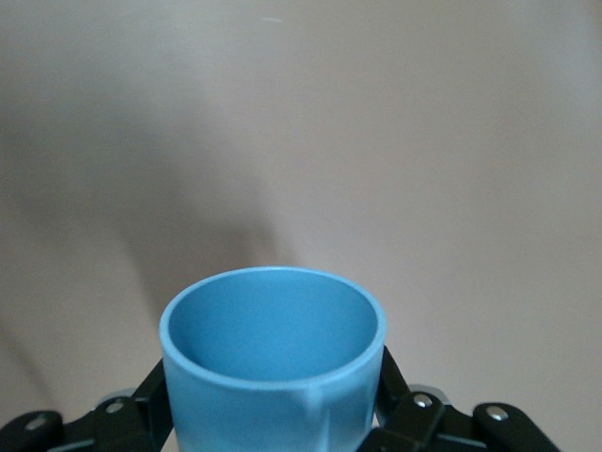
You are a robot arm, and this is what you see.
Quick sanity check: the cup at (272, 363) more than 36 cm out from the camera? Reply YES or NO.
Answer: NO
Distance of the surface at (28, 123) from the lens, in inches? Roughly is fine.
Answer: 8 in
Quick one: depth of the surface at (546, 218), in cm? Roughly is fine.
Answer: 29 cm
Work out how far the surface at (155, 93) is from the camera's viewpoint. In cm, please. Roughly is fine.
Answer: 22 cm
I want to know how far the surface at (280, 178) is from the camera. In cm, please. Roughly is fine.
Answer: 24 cm
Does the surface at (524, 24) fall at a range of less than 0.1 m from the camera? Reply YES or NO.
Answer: NO
